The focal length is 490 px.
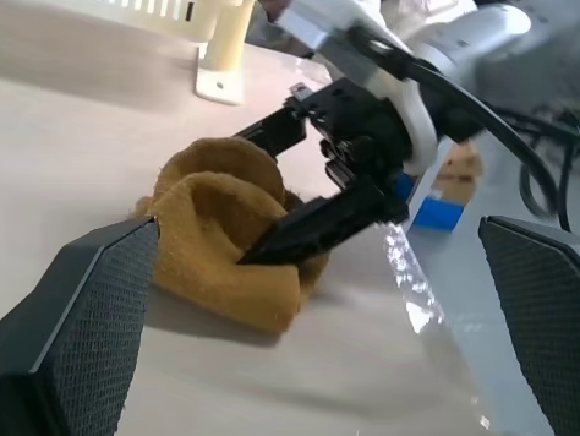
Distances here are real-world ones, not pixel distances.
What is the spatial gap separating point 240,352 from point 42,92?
255 mm

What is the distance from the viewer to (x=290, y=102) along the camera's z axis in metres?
0.278

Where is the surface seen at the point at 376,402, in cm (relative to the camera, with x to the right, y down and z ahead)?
(3.4, 7.2, 19.4)

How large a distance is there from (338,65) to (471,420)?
157mm

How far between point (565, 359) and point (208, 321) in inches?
5.85

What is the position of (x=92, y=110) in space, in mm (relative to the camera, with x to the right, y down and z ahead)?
(-140, -76, 335)

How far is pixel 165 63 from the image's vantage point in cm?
46.3

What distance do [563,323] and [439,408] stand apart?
0.466 feet

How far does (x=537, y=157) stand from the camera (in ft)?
0.655

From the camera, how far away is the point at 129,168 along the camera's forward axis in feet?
0.926

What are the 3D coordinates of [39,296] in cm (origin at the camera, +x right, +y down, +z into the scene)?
(-3.5, 1.1, 6.7)

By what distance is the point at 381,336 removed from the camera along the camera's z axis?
22.8 centimetres

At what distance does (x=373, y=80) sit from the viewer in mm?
208

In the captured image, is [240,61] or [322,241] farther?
[240,61]

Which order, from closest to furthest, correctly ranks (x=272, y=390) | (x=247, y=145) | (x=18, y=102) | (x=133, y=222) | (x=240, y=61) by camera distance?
(x=133, y=222), (x=272, y=390), (x=247, y=145), (x=18, y=102), (x=240, y=61)

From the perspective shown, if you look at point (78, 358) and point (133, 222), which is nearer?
point (78, 358)

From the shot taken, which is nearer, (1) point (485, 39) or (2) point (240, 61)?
(1) point (485, 39)

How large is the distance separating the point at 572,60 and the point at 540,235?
194mm

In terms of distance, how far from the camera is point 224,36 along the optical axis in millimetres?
471

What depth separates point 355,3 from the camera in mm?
185

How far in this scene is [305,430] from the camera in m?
0.173

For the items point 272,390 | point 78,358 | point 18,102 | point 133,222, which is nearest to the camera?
point 78,358

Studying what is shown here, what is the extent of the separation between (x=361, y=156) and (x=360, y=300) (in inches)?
2.90
